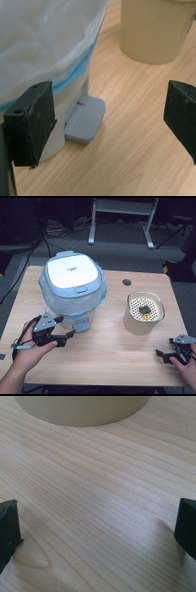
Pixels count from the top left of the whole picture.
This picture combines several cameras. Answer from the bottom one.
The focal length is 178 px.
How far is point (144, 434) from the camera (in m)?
0.136
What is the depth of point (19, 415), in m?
0.146
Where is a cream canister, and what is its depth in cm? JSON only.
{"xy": [81, 408], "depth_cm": 12.6}
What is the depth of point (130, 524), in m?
0.103
